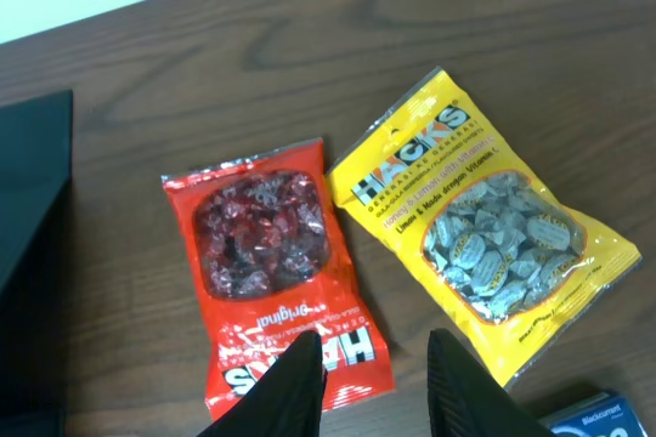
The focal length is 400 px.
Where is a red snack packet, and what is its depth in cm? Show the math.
Pixel: (253, 204)
Opposite edges: (200, 304), (351, 267)
Size in pixels = √((351 − 200)² + (304 − 267)²) = 155 px
Physical size ≈ 9.3 cm
Depth = focal length × physical size / size in pixels = 400 × 9.3 / 155 = 24.0 cm
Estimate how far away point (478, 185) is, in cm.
23.7
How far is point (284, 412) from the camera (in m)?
0.06
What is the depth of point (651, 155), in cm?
25.5
